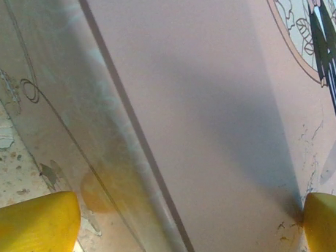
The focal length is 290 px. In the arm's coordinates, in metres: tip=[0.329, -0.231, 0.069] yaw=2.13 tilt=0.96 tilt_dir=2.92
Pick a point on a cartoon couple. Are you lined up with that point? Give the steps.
Cartoon couple: pixel (324, 24)
Going straight down, the gripper lands at: (189, 208)
Error right in the picture ≈ 0.049 m
Error up in the picture ≈ 0.069 m
Picture right, in the arm's axes = (cos(yaw), sin(yaw)) = (cos(2.13), sin(2.13)) = (-0.531, 0.848)
Picture up, in the arm's axes = (-sin(yaw), cos(yaw)) = (-0.848, -0.531)
Move = error right × picture right + error up × picture up = 0.049 × (-0.531, 0.848) + 0.069 × (-0.848, -0.531) = (-0.085, 0.005) m
Target = tip + move = (0.329, -0.231) + (-0.085, 0.005) = (0.244, -0.226) m
Length of the move = √((-0.085)² + 0.005²) = 0.085 m
Lined up (within 0.02 m)? 0.085 ≥ 0.02, so no
